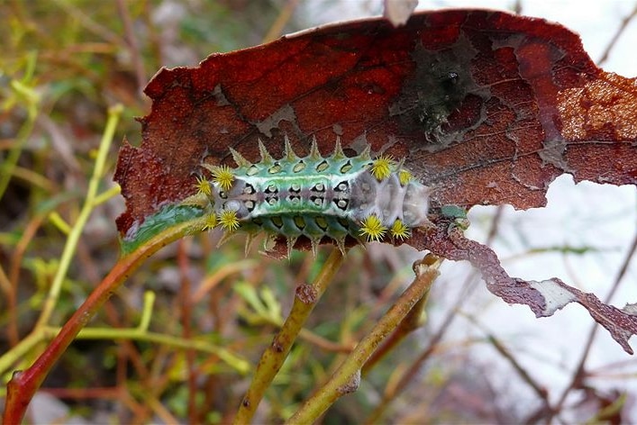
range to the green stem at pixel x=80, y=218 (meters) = 0.131
